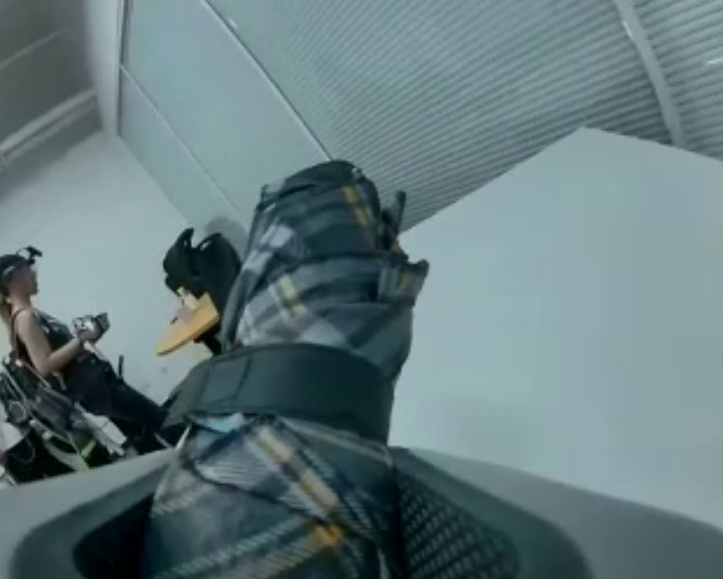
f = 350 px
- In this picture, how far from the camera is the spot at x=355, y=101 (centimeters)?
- 105.8 cm
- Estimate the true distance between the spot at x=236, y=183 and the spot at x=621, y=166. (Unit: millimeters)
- 1799 mm
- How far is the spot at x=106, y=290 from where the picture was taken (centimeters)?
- 238.6 cm
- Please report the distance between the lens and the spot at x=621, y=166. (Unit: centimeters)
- 49.6 cm
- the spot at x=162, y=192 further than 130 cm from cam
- Yes
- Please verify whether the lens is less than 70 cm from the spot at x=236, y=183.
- No
